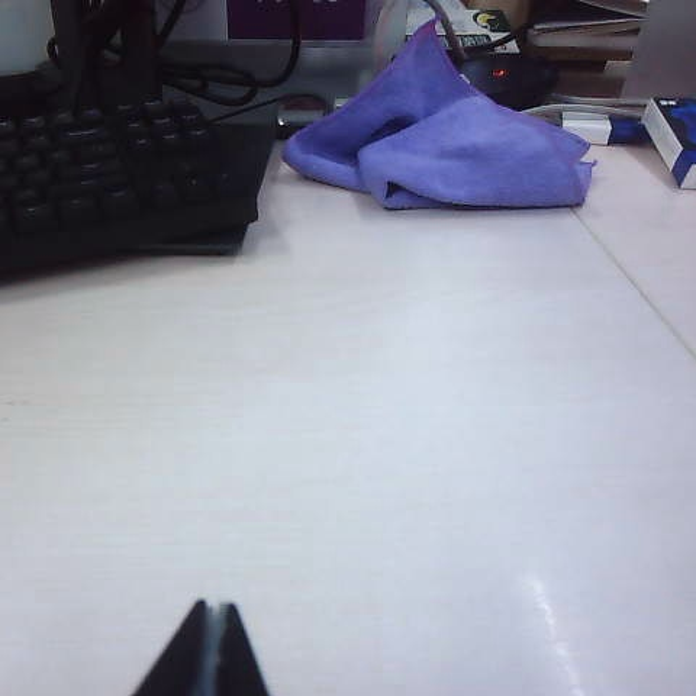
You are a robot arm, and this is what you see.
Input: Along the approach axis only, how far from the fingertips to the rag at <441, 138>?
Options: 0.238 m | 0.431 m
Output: 0.431 m
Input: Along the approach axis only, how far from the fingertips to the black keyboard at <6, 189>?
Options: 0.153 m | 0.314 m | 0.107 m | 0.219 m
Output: 0.314 m
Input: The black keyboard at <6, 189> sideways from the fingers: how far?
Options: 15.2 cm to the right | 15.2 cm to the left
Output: 15.2 cm to the left
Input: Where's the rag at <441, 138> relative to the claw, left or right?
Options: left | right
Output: right
